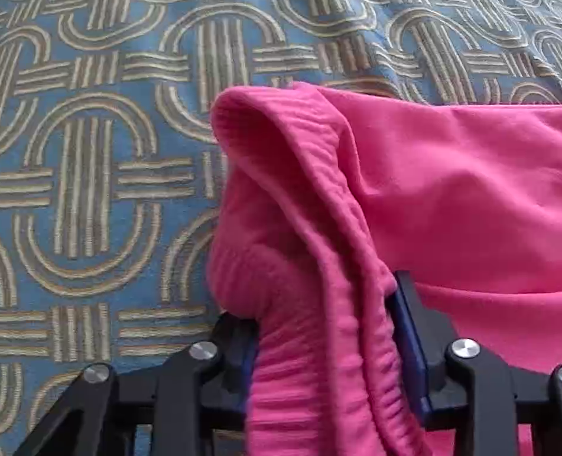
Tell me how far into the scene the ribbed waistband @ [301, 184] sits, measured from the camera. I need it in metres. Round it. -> About 0.10 m.
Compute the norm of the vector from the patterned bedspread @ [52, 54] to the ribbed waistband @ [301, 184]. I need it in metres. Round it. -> About 0.15 m.
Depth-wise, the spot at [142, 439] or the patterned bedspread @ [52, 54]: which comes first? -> The spot at [142, 439].
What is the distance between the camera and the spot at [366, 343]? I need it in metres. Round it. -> About 0.09 m.
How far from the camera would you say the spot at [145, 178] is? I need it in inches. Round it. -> About 5 in.
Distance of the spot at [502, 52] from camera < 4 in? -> Nope.
